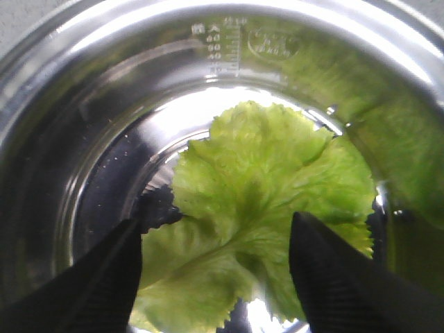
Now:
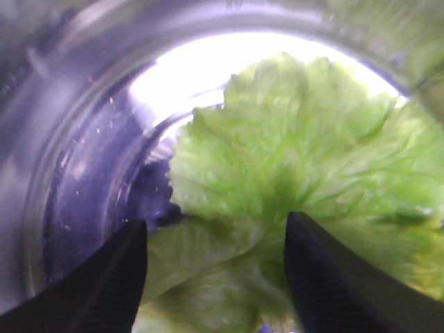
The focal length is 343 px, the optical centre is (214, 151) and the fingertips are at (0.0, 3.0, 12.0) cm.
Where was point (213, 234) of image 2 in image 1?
[201, 229]
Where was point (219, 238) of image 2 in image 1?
[205, 233]
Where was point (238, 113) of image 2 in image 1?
[219, 144]
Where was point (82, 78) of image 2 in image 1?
[104, 121]
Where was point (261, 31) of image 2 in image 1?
[236, 87]
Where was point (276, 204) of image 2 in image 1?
[246, 208]
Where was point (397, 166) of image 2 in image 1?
[328, 181]
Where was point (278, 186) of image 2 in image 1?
[248, 196]
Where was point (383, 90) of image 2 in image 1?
[322, 128]
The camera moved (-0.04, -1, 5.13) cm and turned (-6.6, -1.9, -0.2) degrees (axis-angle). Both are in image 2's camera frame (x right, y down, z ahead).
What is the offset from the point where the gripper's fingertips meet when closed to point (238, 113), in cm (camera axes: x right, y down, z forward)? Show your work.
In image 1: (219, 144)
Lens distortion: small
Corrected for the turn = (219, 144) rotated by (6.6, 1.9, 0.2) degrees = (231, 104)
Disparity in y = 104 - 113 = -9 px, too small to triangulate
Depth by eye ~ 13.3 cm
Right of the camera = (x - centre x) * depth / focal length = (238 - 214) * 13.3 / 343 = 0.9 cm
Down from the camera = (y - centre y) * depth / focal length = (113 - 151) * 13.3 / 343 = -1.5 cm
From the fingertips = (right, down, depth) - fingertips = (0.9, -1.5, 13.3) - (0.0, 3.0, 12.0) = (0.9, -4.5, 1.3) cm
Between the fingers? no
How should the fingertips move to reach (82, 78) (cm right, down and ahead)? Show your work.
In image 1: (104, 121)
Lens distortion: small
Corrected for the turn = (104, 121) rotated by (6.6, 1.9, 0.2) degrees = (115, 81)
Disparity in x = 115 - 82 = 33 px
Pixels from centre = 115 - 214 = -99 px
Depth = (focal length * move right - pixels from centre * move ahead) / disparity = (343 * (-0.04) - (-99) * 5.13) / 33 = (-13.72 - (-507.87)) / 33 = 494.15 / 33 = 15.0 cm
Right of the camera = (x - centre x) * depth / focal length = (82 - 214) * 15.0 / 343 = -5.8 cm
Down from the camera = (y - centre y) * depth / focal length = (78 - 151) * 15.0 / 343 = -3.2 cm
From the fingertips = (right, down, depth) - fingertips = (-5.8, -3.2, 15.0) - (0.0, 3.0, 12.0) = (-5.8, -6.2, 3.0) cm
Between the fingers? no
